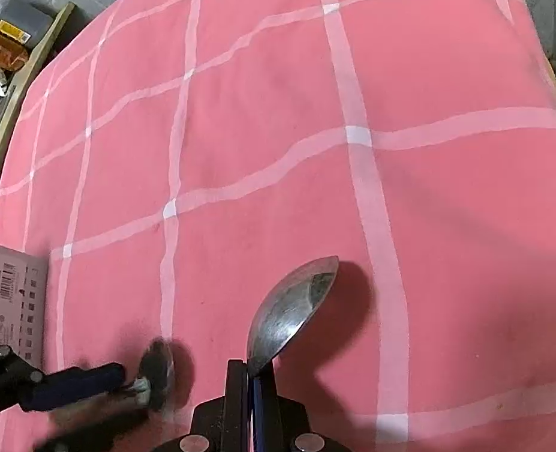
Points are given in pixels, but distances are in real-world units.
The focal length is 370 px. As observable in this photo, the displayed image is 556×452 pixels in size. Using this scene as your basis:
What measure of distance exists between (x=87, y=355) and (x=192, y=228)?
0.099 meters

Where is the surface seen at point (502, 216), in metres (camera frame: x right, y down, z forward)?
(0.069, -0.005, 0.099)

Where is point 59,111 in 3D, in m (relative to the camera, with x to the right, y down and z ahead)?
(-0.201, -0.116, 0.295)

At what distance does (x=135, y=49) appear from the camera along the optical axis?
25.4cm

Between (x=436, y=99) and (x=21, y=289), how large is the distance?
0.276 metres

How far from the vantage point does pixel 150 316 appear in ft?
0.532

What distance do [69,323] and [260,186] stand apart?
14.9 centimetres

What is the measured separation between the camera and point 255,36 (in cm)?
19.1

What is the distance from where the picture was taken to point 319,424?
0.106 meters

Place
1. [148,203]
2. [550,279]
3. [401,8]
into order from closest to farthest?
[550,279]
[401,8]
[148,203]

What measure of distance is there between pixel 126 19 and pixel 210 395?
0.313 metres

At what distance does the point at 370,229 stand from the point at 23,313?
23.8 cm

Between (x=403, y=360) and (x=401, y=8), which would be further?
(x=401, y=8)

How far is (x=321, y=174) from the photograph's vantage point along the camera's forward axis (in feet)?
0.449

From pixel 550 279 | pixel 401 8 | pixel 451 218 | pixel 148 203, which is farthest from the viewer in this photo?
pixel 148 203

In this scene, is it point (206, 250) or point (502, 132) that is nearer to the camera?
point (502, 132)

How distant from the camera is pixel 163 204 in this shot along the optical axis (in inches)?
7.17

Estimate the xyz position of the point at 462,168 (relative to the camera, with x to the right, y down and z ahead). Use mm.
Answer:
(61, -20, 110)

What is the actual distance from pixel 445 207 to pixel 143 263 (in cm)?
14.0

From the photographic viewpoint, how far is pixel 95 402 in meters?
0.156

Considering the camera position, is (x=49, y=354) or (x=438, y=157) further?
(x=49, y=354)

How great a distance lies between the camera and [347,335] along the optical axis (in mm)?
112

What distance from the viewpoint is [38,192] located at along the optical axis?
278mm
